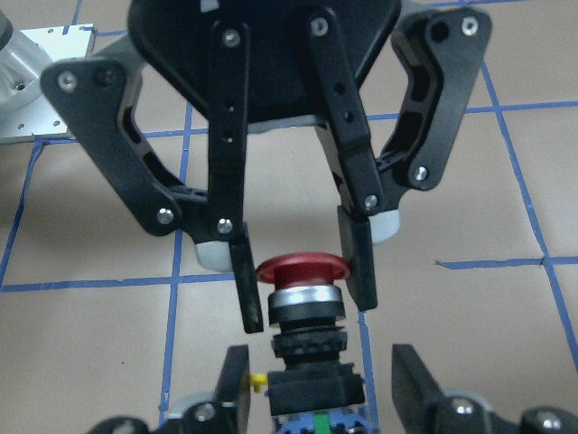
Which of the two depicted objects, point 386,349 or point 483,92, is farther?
point 483,92

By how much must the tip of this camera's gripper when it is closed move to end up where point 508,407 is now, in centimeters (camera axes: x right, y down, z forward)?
(22.8, 15.2, 30.0)

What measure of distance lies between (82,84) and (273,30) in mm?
59

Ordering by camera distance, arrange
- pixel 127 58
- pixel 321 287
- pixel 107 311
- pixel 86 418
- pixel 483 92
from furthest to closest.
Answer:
1. pixel 483 92
2. pixel 107 311
3. pixel 86 418
4. pixel 321 287
5. pixel 127 58

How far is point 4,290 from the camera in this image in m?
0.569

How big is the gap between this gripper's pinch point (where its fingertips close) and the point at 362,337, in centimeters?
36.4

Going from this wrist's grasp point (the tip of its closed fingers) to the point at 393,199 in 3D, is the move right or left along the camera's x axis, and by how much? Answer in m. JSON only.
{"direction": "right", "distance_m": 0.026}

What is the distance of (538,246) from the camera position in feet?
1.762

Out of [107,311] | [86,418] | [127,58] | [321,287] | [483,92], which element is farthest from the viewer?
[483,92]

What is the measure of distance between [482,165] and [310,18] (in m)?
0.541

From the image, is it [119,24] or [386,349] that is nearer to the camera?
[386,349]

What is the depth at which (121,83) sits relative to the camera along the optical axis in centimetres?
12.8

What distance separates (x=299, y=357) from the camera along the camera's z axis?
0.476ft

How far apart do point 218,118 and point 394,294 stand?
442 mm

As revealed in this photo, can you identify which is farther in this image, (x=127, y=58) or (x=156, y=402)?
(x=156, y=402)

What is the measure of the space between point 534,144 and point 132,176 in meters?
0.623

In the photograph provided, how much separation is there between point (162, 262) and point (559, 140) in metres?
0.588

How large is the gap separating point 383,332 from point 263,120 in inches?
16.68

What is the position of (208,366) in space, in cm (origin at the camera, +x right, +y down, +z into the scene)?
(-9.9, 17.9, 50.4)

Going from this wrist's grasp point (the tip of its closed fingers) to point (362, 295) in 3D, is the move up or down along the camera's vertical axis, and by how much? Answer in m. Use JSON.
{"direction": "up", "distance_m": 0.027}

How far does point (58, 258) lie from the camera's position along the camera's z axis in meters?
0.583

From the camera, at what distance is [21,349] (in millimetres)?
531

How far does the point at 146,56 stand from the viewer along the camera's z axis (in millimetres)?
126

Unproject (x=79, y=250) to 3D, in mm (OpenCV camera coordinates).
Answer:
(-294, 46, 586)

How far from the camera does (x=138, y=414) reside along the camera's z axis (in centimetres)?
48.7

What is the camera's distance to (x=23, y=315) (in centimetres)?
55.0

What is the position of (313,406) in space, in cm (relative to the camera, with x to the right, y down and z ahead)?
(0.7, 5.5, 12.2)
